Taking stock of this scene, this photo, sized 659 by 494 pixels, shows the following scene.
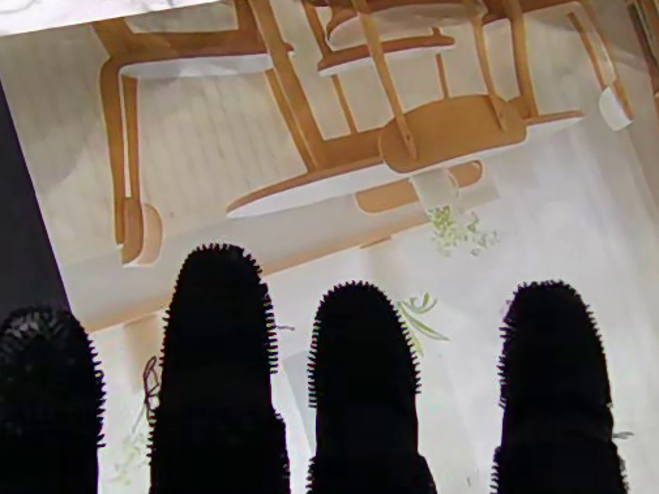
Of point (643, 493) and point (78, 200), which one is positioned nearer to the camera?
point (78, 200)

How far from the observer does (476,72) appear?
27.73 inches

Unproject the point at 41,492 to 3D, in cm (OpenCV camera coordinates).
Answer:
(-4.1, 3.5, 10.3)

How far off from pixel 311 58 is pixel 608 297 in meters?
0.395

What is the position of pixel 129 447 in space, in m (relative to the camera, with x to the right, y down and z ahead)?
(-0.139, 0.142, 0.510)

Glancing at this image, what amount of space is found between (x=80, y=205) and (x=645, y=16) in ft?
2.247

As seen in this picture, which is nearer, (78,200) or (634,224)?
(78,200)

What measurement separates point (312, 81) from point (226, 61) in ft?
0.251

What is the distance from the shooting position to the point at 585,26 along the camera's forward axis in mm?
783

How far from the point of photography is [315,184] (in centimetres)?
60.6

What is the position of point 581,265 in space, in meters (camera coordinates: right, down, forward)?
(0.262, 0.019, 0.725)

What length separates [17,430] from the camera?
0.104 meters

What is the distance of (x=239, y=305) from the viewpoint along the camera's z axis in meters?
0.105

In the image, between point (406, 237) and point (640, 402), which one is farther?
point (640, 402)

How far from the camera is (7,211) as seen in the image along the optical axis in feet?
0.694

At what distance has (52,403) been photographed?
0.105 m

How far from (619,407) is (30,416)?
2.327 ft

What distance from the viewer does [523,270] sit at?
68.9cm

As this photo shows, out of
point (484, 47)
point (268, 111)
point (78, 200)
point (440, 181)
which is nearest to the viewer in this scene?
point (78, 200)

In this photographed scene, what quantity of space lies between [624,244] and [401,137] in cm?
29.5

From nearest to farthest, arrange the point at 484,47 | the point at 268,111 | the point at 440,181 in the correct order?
1. the point at 268,111
2. the point at 440,181
3. the point at 484,47

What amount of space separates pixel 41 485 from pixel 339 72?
0.564 m

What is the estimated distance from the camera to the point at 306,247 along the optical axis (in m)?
0.593
